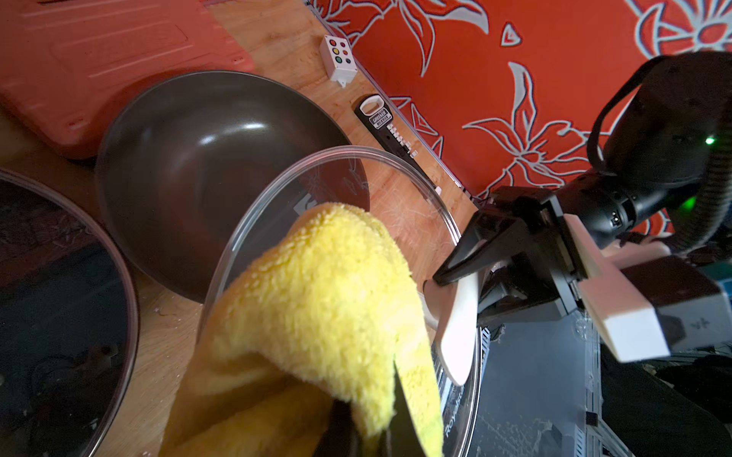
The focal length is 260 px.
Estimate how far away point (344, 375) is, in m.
0.065
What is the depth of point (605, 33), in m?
0.448
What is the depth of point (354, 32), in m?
0.674
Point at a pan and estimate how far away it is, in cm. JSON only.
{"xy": [206, 157], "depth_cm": 35.9}
